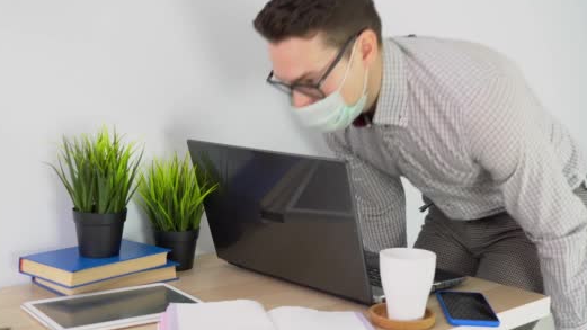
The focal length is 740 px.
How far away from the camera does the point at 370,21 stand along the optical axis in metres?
1.20

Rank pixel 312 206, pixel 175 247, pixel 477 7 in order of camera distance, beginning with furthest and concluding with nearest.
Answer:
pixel 477 7
pixel 175 247
pixel 312 206

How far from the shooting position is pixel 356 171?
1.50m

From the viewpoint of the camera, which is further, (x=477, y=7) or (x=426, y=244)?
(x=477, y=7)

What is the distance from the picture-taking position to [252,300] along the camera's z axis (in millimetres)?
1182

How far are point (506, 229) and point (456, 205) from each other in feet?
0.36

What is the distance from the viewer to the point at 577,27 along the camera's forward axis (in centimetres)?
227

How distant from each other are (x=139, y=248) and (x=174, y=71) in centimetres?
36

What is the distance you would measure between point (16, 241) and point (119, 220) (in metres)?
0.19

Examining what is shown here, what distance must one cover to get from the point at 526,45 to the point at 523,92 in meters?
0.99

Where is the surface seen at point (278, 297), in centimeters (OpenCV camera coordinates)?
(-2, 22, 121)

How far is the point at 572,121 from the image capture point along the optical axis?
2289mm

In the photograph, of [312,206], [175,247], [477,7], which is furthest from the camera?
[477,7]

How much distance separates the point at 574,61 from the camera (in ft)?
7.45

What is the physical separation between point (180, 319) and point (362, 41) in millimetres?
516

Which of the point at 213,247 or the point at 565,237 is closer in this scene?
the point at 565,237

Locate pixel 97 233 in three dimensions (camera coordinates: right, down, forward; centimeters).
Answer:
(-33, 12, 125)

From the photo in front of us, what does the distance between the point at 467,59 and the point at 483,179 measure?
0.22 meters

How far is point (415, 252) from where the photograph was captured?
3.45 ft

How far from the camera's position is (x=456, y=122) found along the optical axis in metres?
1.19

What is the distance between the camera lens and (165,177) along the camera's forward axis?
4.54ft

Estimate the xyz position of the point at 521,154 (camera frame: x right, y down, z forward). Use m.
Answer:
(0.36, -0.02, 1.15)

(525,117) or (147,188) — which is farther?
(147,188)
